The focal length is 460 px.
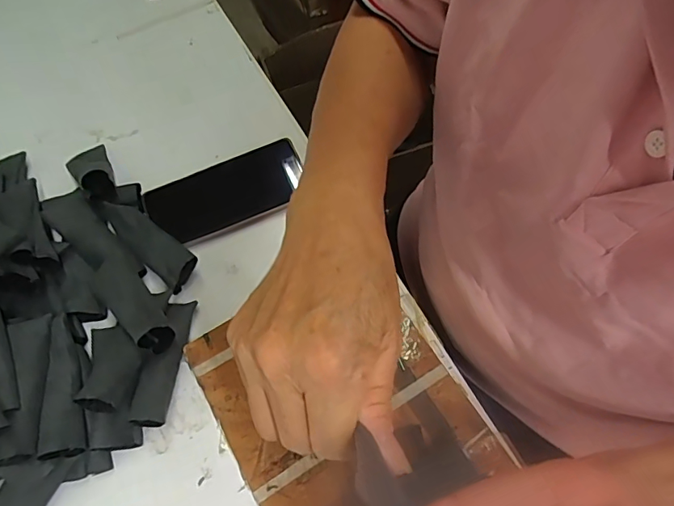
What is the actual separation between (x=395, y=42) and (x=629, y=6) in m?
0.14

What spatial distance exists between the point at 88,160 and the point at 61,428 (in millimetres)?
270

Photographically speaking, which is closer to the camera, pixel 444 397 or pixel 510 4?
pixel 510 4

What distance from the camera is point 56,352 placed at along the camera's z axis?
36.4 cm

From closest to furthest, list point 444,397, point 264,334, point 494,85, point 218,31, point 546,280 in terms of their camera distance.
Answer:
1. point 264,334
2. point 494,85
3. point 546,280
4. point 444,397
5. point 218,31

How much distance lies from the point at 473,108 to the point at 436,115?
3.7cm

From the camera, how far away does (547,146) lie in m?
0.24

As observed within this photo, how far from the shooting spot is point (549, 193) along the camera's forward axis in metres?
0.24

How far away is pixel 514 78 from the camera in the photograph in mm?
243

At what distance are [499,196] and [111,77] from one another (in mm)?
480

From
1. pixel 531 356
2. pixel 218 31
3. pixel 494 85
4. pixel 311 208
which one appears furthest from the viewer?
pixel 218 31

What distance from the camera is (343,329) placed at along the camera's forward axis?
17.2cm

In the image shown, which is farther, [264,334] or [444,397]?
[444,397]

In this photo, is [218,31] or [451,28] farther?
[218,31]

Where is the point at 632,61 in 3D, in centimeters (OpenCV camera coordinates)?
(12.2, -7.9, 19.0)

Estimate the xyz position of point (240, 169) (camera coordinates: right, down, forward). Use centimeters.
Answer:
(-10.3, -8.9, 49.0)

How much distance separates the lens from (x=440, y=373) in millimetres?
377

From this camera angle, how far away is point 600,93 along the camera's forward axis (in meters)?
0.20

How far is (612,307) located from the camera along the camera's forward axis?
0.24 meters

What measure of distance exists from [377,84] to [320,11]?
3.946 ft

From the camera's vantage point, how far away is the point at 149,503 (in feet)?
1.18

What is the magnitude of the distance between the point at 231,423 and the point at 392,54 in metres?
0.30

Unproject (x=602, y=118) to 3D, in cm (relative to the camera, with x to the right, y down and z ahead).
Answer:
(11.8, -6.0, 20.5)
